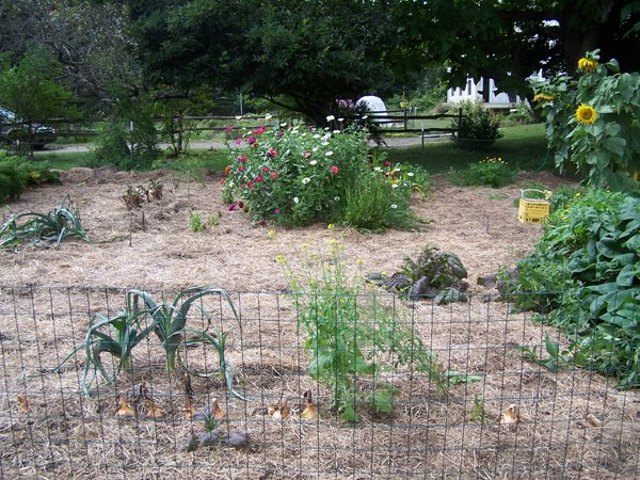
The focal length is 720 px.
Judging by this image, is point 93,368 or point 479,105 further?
point 479,105

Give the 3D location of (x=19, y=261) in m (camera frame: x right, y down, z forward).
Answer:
(-2.60, 0.19, 6.27)

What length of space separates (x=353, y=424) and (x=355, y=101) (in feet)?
37.1

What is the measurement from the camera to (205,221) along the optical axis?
8055mm

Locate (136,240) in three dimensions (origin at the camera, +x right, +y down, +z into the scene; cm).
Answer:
(-179, 1, 707)

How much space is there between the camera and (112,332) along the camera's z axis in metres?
4.34

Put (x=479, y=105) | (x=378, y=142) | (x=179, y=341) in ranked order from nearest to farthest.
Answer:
(x=179, y=341), (x=378, y=142), (x=479, y=105)

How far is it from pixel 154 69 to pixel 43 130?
538 centimetres

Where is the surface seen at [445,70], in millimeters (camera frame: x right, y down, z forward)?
(2543, -3430, 14703)

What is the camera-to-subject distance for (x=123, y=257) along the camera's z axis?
21.0ft

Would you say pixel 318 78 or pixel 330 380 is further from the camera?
pixel 318 78

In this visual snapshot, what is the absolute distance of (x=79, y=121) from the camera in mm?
17750

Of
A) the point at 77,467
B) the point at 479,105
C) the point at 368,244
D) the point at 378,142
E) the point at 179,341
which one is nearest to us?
the point at 77,467

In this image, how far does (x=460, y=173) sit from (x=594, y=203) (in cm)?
644

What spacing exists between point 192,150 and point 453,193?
910 centimetres

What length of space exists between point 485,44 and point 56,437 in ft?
40.4

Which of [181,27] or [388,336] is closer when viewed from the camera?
[388,336]

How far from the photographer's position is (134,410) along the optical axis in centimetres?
334

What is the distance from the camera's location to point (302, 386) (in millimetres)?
3629

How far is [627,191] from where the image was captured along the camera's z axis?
18.9 ft

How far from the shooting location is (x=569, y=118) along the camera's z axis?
6.85m

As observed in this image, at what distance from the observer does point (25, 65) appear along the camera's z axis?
15.0 m

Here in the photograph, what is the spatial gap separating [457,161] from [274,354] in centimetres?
1094
